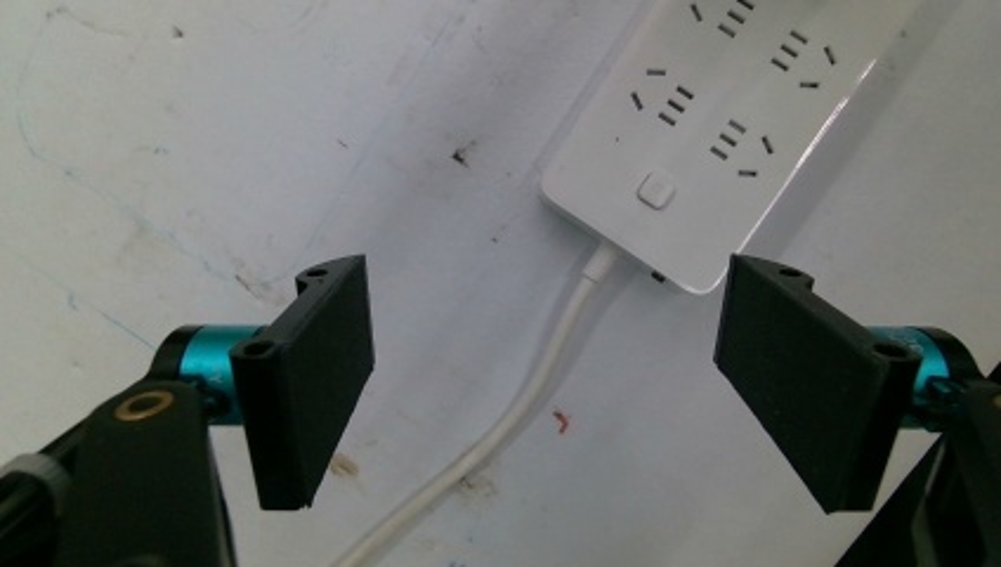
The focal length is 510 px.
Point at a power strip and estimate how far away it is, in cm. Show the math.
Pixel: (737, 74)
Edge pixels: (636, 31), (808, 155)
Apparent span = √((808 − 636)² + (155 − 31)²) = 212 px
Physical span ≈ 8.6 cm
Depth = focal length × physical span / apparent span = 510 × 8.6 / 212 = 20.7 cm
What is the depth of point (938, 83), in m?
0.227
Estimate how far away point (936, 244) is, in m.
0.230
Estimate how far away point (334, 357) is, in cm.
9.2
